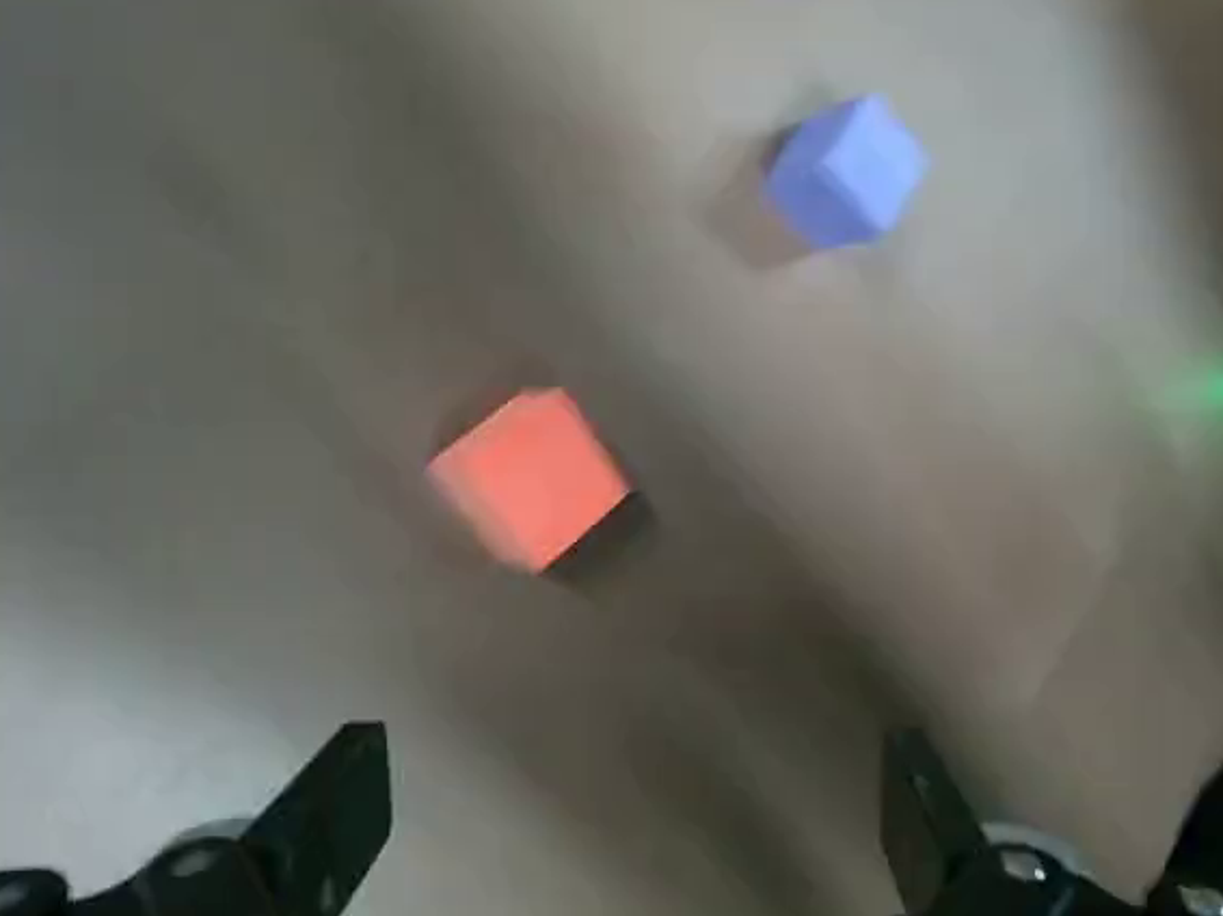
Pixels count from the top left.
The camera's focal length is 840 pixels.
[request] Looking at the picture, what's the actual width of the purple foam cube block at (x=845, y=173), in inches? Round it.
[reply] ~3 inches
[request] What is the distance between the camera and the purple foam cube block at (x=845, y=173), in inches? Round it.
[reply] ~18 inches
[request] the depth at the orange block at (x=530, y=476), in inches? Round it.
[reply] ~15 inches
